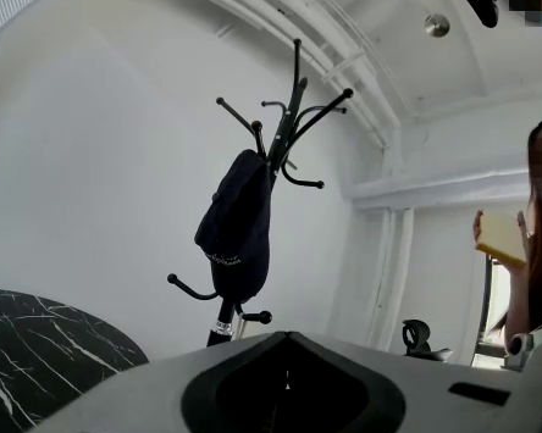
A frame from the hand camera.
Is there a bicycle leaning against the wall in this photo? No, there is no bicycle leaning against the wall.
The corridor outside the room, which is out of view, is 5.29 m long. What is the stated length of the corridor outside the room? 5.29 m
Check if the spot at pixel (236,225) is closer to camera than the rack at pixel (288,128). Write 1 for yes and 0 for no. 1
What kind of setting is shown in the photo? The setting is an indoor room with white walls and exposed white pipes or beams near the ceiling.
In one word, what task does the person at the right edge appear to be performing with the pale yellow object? Holding
